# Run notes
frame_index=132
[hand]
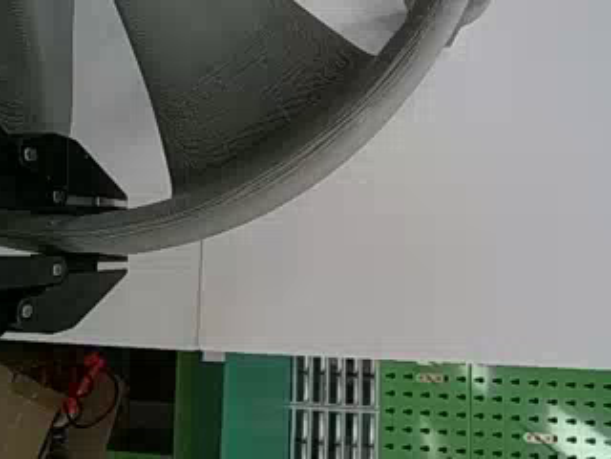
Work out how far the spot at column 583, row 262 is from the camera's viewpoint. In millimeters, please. From where the picture was taken, the spot at column 583, row 262 is about 349 mm away.
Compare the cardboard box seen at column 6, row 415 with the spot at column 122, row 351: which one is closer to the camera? Of the cardboard box seen at column 6, row 415 and the spot at column 122, row 351, the one in front from the camera's view is the cardboard box seen at column 6, row 415.
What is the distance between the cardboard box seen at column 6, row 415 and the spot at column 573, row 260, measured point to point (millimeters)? Measured in 3D, the distance from the cardboard box seen at column 6, row 415 to the spot at column 573, row 260 is 850 mm.
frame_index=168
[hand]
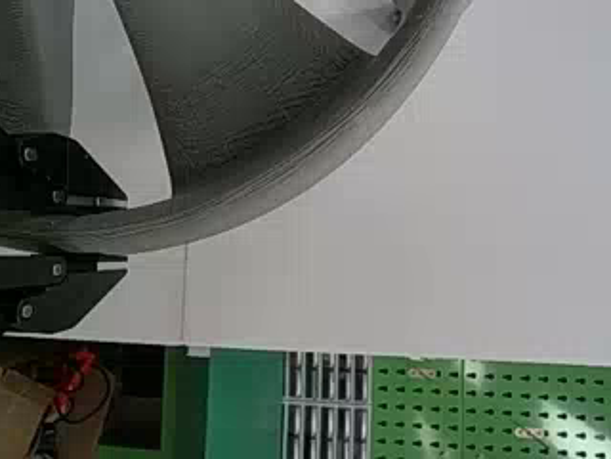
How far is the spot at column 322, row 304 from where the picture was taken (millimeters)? The spot at column 322, row 304 appears at a camera distance of 353 mm.
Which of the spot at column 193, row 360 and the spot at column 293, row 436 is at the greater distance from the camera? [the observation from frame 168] Of the spot at column 193, row 360 and the spot at column 293, row 436, the one sitting further away is the spot at column 293, row 436.
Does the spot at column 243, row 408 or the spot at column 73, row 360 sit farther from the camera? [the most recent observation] Of the spot at column 243, row 408 and the spot at column 73, row 360, the one sitting further away is the spot at column 73, row 360.
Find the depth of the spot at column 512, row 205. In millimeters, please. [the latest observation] The range from the camera to the spot at column 512, row 205 is 354 mm.
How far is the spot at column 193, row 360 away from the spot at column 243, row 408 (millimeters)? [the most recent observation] The spot at column 193, row 360 and the spot at column 243, row 408 sit about 199 mm from each other.
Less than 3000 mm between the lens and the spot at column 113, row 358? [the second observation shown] Yes
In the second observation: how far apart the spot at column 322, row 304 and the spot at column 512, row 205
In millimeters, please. Taking depth into account, the spot at column 322, row 304 and the spot at column 512, row 205 are 183 mm apart.
